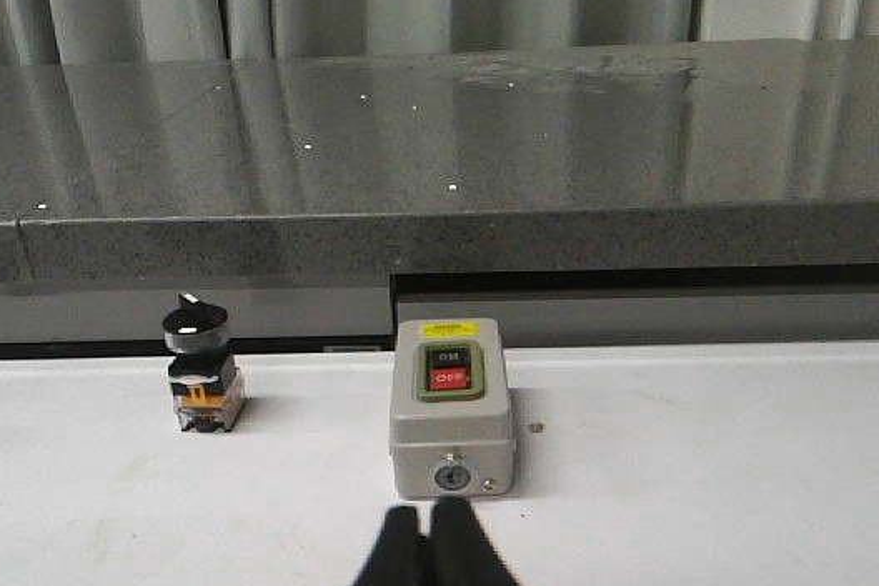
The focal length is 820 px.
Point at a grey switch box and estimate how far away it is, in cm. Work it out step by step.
Position in the image: (450, 405)
Endpoints: (392, 410), (510, 406)
Size in pixels = √((510 - 392)² + (410 - 406)²) = 118 px
Real size ≈ 5.5 cm
Distance = focal length × real size / size in pixels = 820 × 5.5 / 118 = 38.2 cm
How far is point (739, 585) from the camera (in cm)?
34.3
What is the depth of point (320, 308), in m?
0.537
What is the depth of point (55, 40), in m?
1.049
